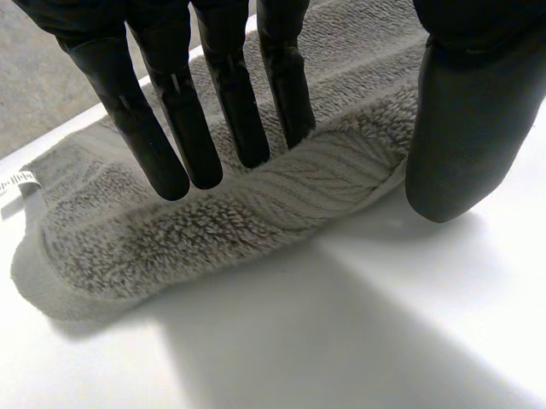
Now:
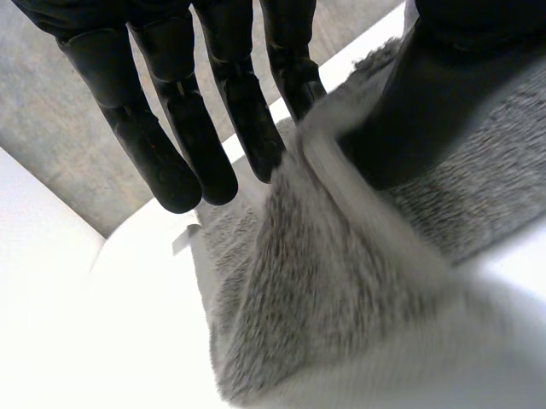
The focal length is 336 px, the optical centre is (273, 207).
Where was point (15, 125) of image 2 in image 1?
out of view
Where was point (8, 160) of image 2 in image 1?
out of view
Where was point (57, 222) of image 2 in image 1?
out of view
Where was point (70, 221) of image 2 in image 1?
out of view
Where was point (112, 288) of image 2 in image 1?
out of view
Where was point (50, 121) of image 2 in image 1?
out of view
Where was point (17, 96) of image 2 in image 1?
out of view
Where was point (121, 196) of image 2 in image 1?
out of view
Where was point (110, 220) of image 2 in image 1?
out of view
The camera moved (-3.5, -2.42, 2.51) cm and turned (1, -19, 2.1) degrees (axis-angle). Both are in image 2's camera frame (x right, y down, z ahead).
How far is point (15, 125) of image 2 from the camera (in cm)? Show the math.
Match in image 1: out of view, so can't triangulate
Estimated depth ≈ 54.7 cm
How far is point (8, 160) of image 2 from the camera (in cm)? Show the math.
Match in image 1: out of view, so can't triangulate
Estimated depth ≈ 53.7 cm
